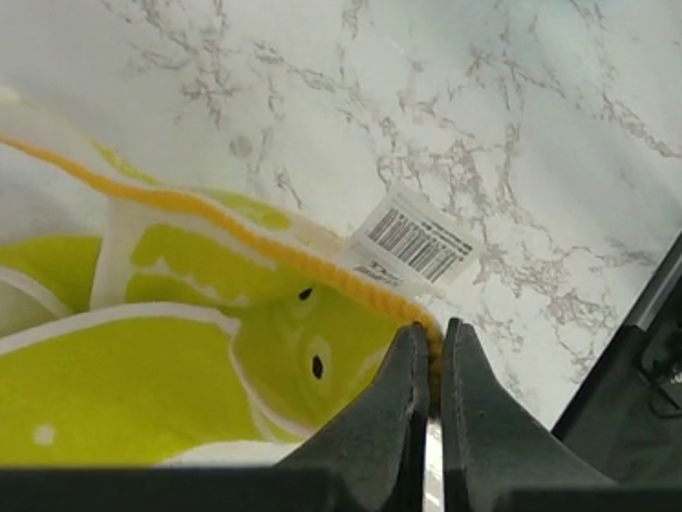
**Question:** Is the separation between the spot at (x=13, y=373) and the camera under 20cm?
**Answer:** No.

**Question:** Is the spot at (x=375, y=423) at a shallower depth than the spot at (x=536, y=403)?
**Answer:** Yes.

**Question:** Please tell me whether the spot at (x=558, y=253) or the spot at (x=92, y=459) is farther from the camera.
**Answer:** The spot at (x=558, y=253).

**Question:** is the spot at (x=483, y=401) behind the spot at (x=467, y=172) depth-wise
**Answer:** No.

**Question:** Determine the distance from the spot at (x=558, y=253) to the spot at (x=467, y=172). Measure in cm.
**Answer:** 9.2cm.

